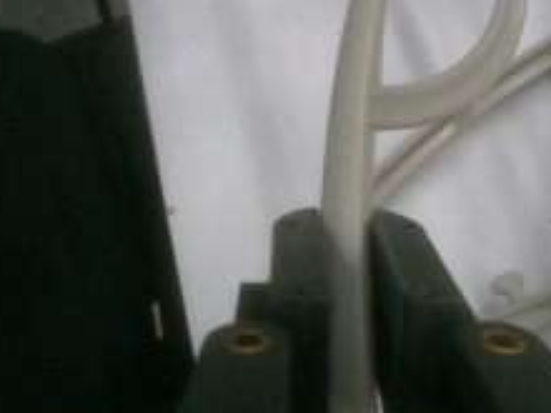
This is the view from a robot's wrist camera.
1. What's the distance to pixel x=88, y=256 from the camera position? No need to be exact.
28 cm
2. From where this photo was taken, how far away is pixel x=136, y=351? No need to be exact.
26 cm
3. Is pixel x=58, y=306 nearer than 70 cm to the camera or not? Yes or no?
yes
4. Range to pixel x=78, y=406? No need to be exact.
25 cm
5. Please report the distance between the lens and pixel x=547, y=316. No need to be exact.
17 cm
6. Estimate how far from the lens pixel x=11, y=123 is. No need to be exact.
31 cm
7. what is distance of pixel x=41, y=43 to the camera
No need to be exact.
36 cm
